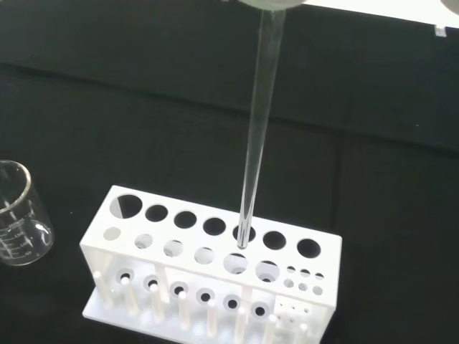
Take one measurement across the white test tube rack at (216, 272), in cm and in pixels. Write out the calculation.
True span ≈ 23.2 cm
Opposite edges: (81, 249), (335, 306)
Span in pixels = sqrt((335 - 81)^2 + (306 - 249)^2) = 260 px
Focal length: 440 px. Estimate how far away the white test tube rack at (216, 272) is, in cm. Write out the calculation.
Distance from the camera = focal length * true span / span in pixels = 440 * 23.2 / 260 = 39.3 cm
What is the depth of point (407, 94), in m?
0.702
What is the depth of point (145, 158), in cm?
59.0
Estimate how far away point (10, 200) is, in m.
0.479
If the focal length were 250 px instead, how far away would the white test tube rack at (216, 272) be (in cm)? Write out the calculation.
Distance from the camera = focal length * true span / span in pixels = 250 * 23.2 / 260 = 22.3 cm
